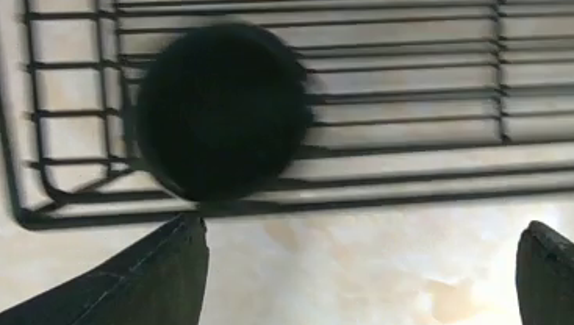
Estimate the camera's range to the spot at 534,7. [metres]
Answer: about 0.385 meters
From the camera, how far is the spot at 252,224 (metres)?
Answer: about 0.400 meters
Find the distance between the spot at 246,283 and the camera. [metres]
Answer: about 0.404 meters
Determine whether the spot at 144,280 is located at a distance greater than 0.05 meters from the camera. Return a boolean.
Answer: true
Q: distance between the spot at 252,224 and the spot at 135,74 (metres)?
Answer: about 0.108 meters
